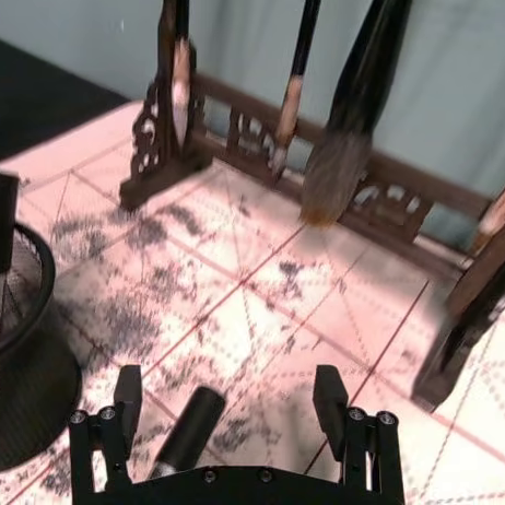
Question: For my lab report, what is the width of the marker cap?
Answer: 1.8 centimetres.

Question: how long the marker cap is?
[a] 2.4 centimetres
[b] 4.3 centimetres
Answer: b

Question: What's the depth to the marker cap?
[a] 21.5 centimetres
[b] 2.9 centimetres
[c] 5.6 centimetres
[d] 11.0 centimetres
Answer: a

